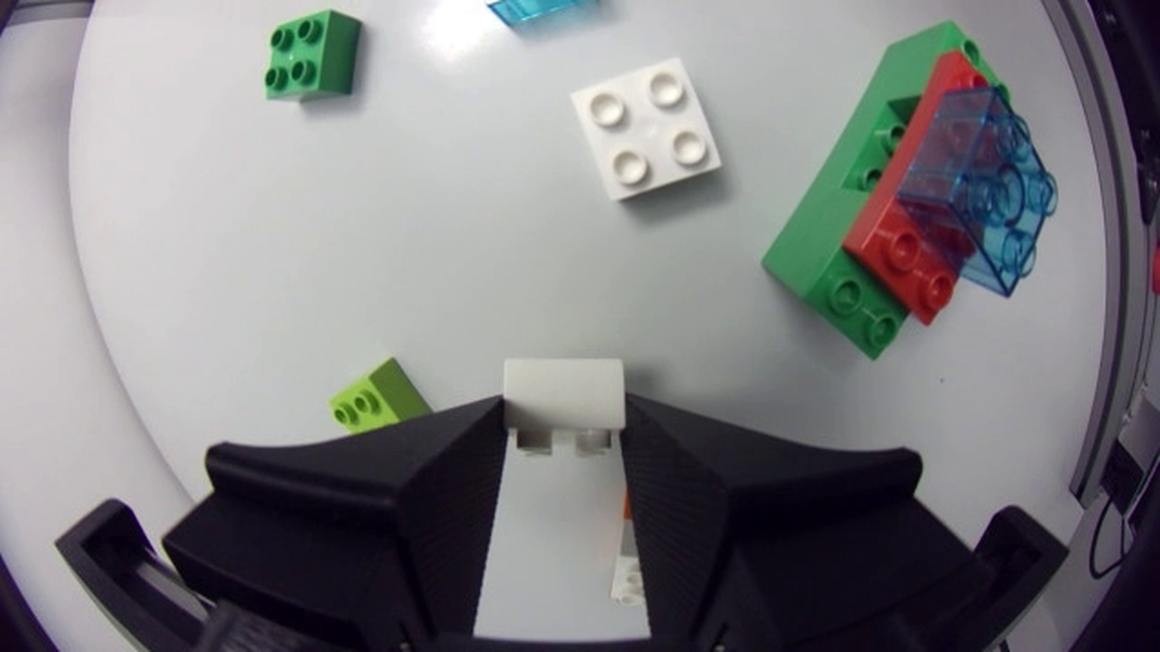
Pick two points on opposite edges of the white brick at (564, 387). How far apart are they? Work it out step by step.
Real size ≈ 1.9 cm
Edges: (564, 359), (564, 433)
Apparent size = 433 − 359 = 74 px
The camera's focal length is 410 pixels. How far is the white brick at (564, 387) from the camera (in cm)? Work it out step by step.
Depth = focal length × real size ÷ apparent size = 410 × 1.9 ÷ 74 = 10.5 cm
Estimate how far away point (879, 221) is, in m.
0.066
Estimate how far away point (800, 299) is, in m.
0.119
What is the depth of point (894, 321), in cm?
7.6
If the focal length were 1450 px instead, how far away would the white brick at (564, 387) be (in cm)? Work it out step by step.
Depth = focal length × real size ÷ apparent size = 1450 × 1.9 ÷ 74 = 37.2 cm
